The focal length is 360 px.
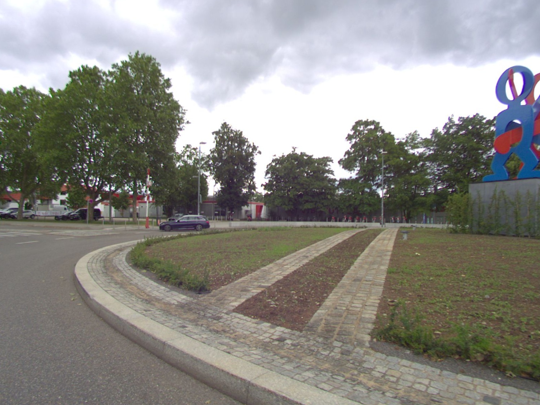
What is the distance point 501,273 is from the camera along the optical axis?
736 centimetres

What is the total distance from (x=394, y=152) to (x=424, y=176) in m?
4.97

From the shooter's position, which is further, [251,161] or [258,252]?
[251,161]

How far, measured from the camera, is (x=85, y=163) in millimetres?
50373

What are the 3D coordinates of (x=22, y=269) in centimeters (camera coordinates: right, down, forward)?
(-740, 195, 1028)

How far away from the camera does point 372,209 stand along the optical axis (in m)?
53.3

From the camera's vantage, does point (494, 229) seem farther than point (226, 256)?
Yes

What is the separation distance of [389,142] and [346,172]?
28.5ft

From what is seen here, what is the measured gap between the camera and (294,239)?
52.2 feet

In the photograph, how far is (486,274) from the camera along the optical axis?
7.30 metres

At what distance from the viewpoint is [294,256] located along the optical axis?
10.3 metres

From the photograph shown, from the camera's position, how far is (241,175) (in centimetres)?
5980

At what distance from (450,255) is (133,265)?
8325 mm

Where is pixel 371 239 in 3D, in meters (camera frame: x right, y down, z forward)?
(4.45, 1.56, 16.21)

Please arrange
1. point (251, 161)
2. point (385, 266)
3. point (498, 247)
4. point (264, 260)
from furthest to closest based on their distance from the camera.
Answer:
point (251, 161)
point (498, 247)
point (264, 260)
point (385, 266)

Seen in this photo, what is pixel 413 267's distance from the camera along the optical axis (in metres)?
8.07

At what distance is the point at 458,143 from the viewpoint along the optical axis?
4645 centimetres

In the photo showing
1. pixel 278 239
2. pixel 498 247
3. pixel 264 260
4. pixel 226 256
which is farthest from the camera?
pixel 278 239

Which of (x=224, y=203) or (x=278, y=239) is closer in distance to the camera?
(x=278, y=239)

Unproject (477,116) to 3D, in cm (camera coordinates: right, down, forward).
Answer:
(2754, -1115, 5044)

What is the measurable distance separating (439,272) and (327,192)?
1820 inches

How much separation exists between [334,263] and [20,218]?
57.9 m

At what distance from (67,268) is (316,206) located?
49.3m
